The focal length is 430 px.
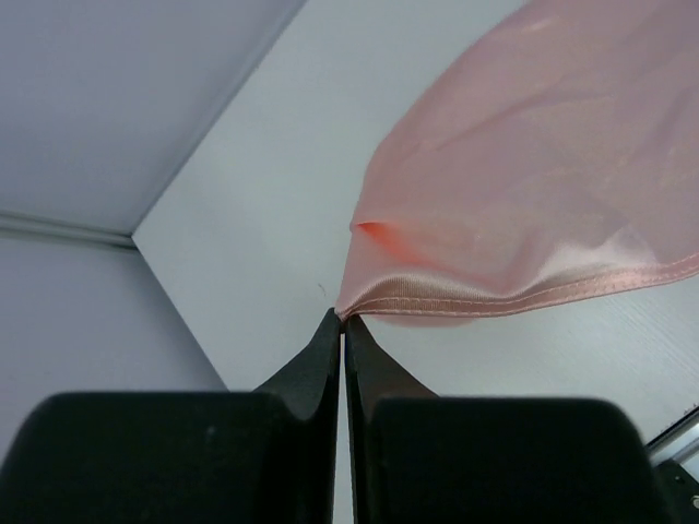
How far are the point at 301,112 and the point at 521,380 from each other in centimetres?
45.9

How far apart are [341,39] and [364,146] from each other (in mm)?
168

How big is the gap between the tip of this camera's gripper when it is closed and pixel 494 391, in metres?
0.388

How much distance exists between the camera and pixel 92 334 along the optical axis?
1.879 feet

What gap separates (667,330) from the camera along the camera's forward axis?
41.6cm

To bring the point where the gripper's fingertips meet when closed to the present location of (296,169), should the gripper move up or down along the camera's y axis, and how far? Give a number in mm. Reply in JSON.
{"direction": "up", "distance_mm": 154}

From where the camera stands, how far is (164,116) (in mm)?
649

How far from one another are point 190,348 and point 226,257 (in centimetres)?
15.8

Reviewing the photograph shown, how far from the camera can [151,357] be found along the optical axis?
619 mm

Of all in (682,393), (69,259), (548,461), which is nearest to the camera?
(548,461)

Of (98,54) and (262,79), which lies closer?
(98,54)

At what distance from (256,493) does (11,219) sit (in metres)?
0.742

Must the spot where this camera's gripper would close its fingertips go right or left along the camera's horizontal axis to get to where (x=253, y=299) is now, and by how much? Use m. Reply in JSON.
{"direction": "left", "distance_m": 0.138}

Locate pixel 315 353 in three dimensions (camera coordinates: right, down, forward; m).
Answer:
(-0.008, 0.021, 0.101)

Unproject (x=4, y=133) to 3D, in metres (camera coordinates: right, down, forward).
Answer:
(-0.429, -0.162, 0.526)

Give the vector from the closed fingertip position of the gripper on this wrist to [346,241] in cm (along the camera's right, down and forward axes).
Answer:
(-0.2, -4.8, 42.2)

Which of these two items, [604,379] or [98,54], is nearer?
[604,379]

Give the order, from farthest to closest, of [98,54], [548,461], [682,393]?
[98,54]
[682,393]
[548,461]

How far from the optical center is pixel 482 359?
0.487 metres

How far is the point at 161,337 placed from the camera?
2.183 ft

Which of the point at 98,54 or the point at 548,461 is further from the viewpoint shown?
the point at 98,54

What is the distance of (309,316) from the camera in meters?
0.587

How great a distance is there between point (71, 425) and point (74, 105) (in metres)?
0.660

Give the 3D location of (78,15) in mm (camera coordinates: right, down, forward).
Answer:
(-313, -286, 488)

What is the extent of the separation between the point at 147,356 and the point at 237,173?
0.303m

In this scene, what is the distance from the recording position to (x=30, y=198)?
1.987 feet

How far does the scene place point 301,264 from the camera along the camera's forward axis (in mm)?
600
